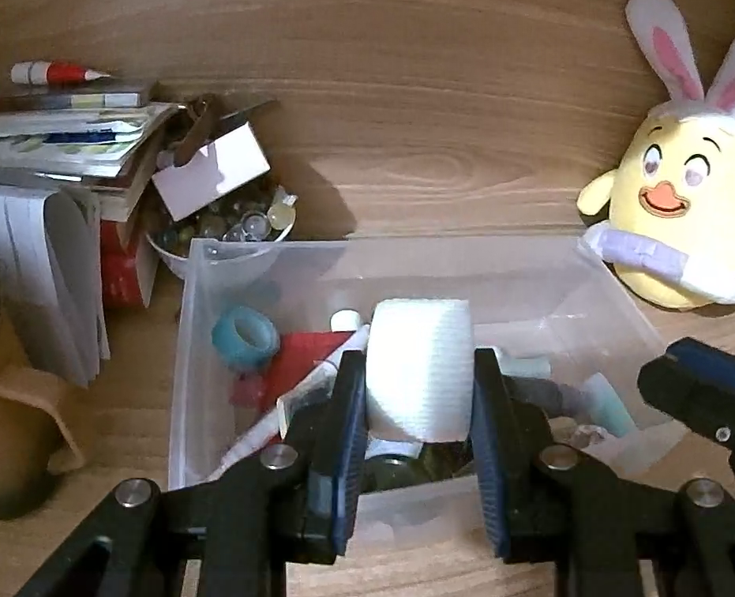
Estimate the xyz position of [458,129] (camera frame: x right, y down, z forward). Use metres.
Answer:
(0.074, -0.139, 0.378)

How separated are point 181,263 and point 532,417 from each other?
0.849 feet

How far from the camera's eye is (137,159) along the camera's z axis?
0.884 ft

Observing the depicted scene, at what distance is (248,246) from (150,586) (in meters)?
0.225

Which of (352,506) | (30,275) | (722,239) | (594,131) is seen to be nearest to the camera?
(352,506)

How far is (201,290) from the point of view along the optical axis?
256 millimetres

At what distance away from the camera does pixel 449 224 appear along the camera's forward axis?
439mm

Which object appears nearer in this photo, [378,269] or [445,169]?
[378,269]

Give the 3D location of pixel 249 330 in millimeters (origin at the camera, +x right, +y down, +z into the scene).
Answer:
(-72, 20, 288)

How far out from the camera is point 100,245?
266mm

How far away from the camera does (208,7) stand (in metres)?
0.279

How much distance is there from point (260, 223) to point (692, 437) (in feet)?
1.108

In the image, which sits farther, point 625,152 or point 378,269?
point 625,152

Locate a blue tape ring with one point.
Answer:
(245, 338)

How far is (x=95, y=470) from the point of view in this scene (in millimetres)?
230

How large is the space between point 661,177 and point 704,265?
0.270 ft

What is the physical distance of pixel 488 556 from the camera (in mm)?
221

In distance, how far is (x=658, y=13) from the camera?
0.297 metres

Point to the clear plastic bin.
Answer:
(200, 302)

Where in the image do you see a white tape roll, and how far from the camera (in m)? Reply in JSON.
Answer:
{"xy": [418, 368], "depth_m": 0.108}
